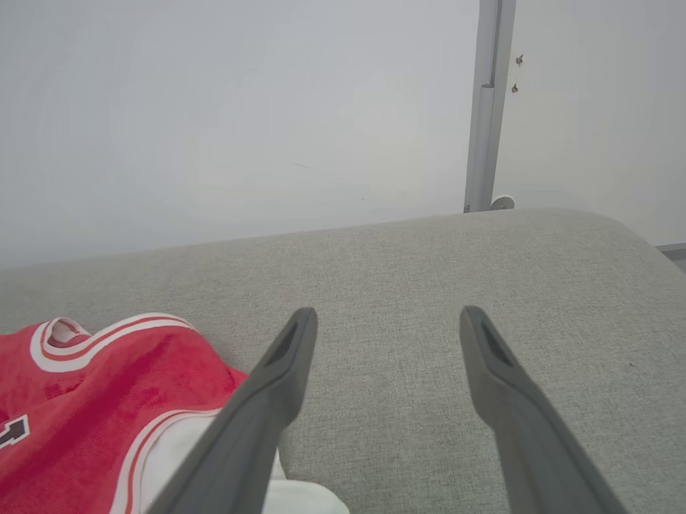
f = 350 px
Prompt: How much distance separates the camera from pixel (30, 160)?
(A) 26.3 centimetres (B) 6.9 centimetres (C) 51.4 centimetres (D) 13.5 centimetres
Response: C

Prompt: How far is it from the plain white wall at (173, 107) over to the slim grey upright post at (487, 107)?
(A) 169.5 centimetres (B) 87.6 centimetres (C) 45.3 centimetres (D) 23.4 centimetres
Response: C

Prompt: Depth to the plain white wall at (173, 107), please.
(A) 10.5 centimetres (B) 29.0 centimetres (C) 17.5 centimetres (D) 48.0 centimetres
Response: D

Prompt: Say the depth of the slim grey upright post at (487, 107).
(A) 111.1 centimetres (B) 53.5 centimetres
Response: B

